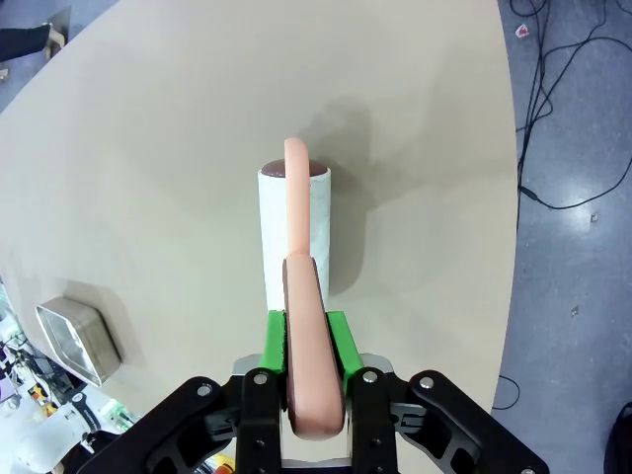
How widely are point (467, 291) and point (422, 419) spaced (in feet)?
0.527

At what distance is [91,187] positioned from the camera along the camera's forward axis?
0.381 metres

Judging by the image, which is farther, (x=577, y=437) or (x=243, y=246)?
(x=577, y=437)

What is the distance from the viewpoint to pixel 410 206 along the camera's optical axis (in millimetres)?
237

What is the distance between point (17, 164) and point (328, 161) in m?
0.604

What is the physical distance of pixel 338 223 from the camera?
26.4 cm

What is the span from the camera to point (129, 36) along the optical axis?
0.282 metres

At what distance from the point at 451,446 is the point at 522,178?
3.442 feet

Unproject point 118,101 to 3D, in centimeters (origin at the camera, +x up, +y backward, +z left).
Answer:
(14.9, -31.5, 20.7)

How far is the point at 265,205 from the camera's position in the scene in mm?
203

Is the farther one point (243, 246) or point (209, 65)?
point (243, 246)

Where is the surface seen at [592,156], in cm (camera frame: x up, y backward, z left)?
(25.4, -80.6, -80.3)

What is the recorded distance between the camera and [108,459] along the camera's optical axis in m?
0.068

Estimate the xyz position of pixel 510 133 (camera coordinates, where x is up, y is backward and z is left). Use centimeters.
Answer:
(6.8, -19.4, -12.0)

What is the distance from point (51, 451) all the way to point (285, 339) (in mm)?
992

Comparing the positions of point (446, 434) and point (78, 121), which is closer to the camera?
point (446, 434)

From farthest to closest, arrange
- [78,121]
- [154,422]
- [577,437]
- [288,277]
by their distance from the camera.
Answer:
1. [577,437]
2. [78,121]
3. [288,277]
4. [154,422]

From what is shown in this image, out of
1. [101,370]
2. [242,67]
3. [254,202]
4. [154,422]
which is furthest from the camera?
[101,370]

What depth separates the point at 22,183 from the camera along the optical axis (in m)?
0.483

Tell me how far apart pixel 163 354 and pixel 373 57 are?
42.2cm

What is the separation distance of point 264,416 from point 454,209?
7.25 inches

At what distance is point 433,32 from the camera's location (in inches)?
7.41

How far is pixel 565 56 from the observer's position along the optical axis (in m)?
0.738
